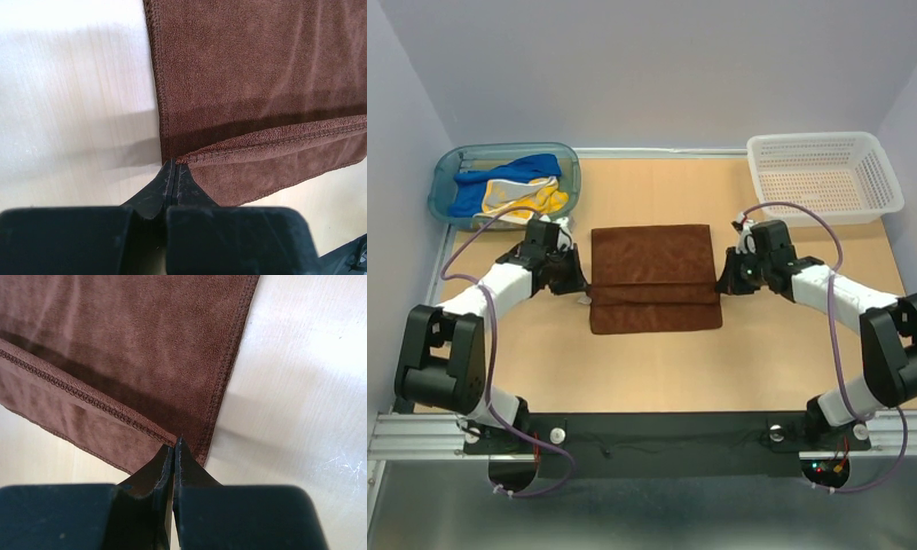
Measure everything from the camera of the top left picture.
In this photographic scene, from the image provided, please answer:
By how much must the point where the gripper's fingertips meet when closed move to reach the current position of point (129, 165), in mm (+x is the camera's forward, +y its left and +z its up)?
(37, 41, -4)

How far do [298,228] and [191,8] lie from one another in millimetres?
170

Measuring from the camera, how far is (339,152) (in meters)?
0.29

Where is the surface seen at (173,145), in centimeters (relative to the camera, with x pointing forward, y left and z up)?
(19.3, 1.0, -0.4)

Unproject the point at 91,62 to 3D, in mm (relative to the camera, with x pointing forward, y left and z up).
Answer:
(151, 63, 53)

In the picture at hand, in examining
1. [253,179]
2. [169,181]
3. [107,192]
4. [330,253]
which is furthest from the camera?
[330,253]

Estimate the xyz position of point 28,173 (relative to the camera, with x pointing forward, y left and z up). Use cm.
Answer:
(15.8, 11.2, -2.3)

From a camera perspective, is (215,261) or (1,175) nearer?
(215,261)

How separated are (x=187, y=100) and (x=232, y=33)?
0.07 meters

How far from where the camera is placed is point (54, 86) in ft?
0.48

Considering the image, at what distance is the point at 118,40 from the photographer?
153 millimetres

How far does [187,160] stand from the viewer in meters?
0.15

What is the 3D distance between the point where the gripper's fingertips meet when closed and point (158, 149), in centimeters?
4.7

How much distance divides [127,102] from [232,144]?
8.7 centimetres

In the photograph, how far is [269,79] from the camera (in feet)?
0.68

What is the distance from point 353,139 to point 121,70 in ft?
1.00

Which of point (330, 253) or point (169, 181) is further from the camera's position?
point (330, 253)

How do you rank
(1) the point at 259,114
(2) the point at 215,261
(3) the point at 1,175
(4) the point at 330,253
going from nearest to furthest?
(2) the point at 215,261 < (3) the point at 1,175 < (1) the point at 259,114 < (4) the point at 330,253

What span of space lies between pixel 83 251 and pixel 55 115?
0.485 ft

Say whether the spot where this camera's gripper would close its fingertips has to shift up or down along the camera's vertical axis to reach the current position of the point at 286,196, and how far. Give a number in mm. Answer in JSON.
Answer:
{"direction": "down", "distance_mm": 56}

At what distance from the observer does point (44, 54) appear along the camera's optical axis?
0.14 meters

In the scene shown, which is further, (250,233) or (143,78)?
(143,78)

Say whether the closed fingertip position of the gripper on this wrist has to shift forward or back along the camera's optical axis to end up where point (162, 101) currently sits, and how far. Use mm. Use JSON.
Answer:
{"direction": "forward", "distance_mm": 29}

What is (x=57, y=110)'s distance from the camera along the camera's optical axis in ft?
0.50

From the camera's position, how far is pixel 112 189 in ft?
0.62

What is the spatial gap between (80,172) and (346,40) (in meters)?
0.28

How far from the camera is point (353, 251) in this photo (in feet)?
1.41
